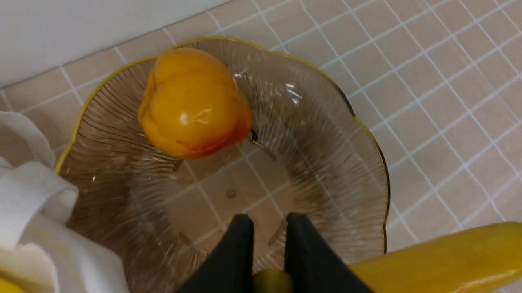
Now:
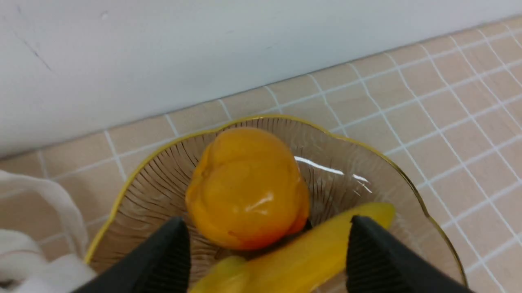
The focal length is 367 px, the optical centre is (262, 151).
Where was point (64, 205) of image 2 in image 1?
[32, 134]
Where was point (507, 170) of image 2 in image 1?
[433, 71]
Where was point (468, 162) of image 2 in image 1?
[399, 67]
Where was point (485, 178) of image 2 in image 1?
[413, 80]
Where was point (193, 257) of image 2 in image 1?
[153, 171]
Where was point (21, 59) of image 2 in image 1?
out of view
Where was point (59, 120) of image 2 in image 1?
[12, 58]
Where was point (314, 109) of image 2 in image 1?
[255, 30]
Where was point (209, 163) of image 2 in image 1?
[153, 84]
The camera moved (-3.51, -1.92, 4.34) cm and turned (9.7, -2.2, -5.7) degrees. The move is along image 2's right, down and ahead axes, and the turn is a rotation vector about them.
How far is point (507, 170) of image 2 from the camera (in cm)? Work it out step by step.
Same point in image 1: (433, 71)
Lens distortion: small
Without the rotation = (433, 71) rotated by (-9.7, 2.2, 5.7) degrees = (451, 151)
Disparity in x = 451 - 507 = -56 px
Pixels from centre = 451 - 262 = 189 px
Depth = (focal length * move right - pixels from centre * move ahead) / disparity = (367 * (-3.51) - 189 * 4.34) / (-56) = (-1288.17 - 820.26) / (-56) = -2108.43 / (-56) = 37.7 cm
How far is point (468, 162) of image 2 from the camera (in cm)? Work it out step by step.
Same point in image 1: (399, 67)
Lens distortion: small
Without the rotation = (399, 67) rotated by (-9.7, 2.2, 5.7) degrees = (417, 144)
Disparity in x = 417 - 468 = -51 px
Pixels from centre = 417 - 262 = 155 px
Depth = (focal length * move right - pixels from centre * move ahead) / disparity = (367 * (-3.51) - 155 * 4.34) / (-51) = (-1288.17 - 672.7) / (-51) = -1960.87 / (-51) = 38.4 cm
